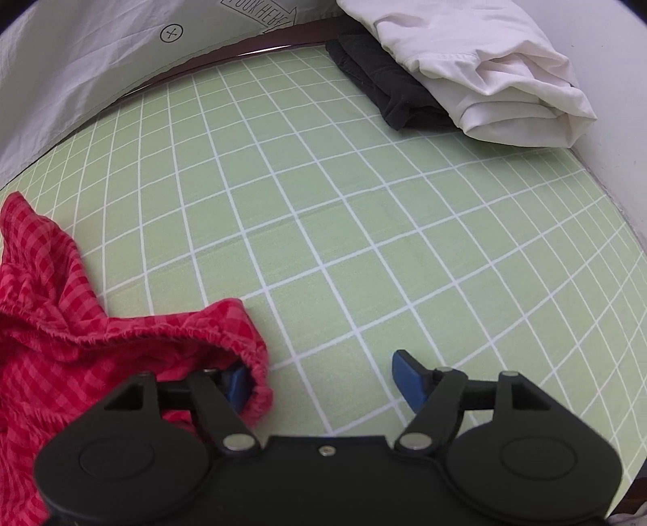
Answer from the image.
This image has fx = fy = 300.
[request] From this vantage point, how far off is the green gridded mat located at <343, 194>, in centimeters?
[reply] 22.3 centimeters
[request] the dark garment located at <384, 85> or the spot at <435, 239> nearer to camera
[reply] the spot at <435, 239>
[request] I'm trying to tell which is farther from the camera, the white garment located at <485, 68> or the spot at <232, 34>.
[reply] the spot at <232, 34>
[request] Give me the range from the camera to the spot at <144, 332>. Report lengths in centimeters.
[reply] 11.9 centimeters
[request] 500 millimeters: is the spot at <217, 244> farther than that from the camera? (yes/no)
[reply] no
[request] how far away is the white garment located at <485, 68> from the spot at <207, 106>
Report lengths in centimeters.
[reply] 28.6 centimeters
